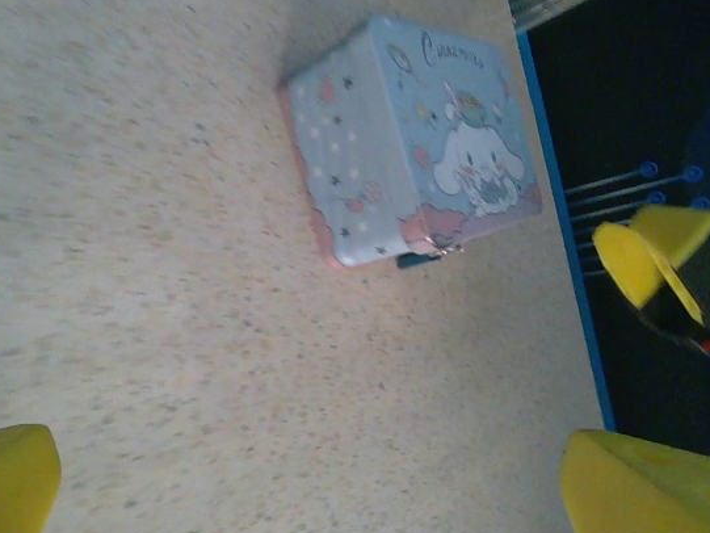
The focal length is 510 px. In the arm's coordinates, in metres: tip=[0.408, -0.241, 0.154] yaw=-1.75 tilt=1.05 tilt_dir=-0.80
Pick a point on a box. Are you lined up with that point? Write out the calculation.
Box: at (419, 149)
Where the gripper would land if lowered straight down: (44, 439)
Gap right in the picture ≈ 0.140 m
Gap up in the picture ≈ 0.146 m
Picture right, in the arm's axes = (cos(yaw), sin(yaw)) = (cos(-1.75), sin(-1.75)) = (-0.178, -0.984)
Picture up, in the arm's axes = (-sin(yaw), cos(yaw)) = (0.984, -0.178)
Move = gap right × picture right + gap up × picture up = 0.140 × (-0.178, -0.984) + 0.146 × (0.984, -0.178) = (0.119, -0.164) m
New position = tip + move = (0.408, -0.241) + (0.119, -0.164) = (0.527, -0.405) m
Length of the move = √(0.119² + (-0.164)²) = 0.203 m
Lined up (within 0.02 m)? 0.203 ≥ 0.02, so no
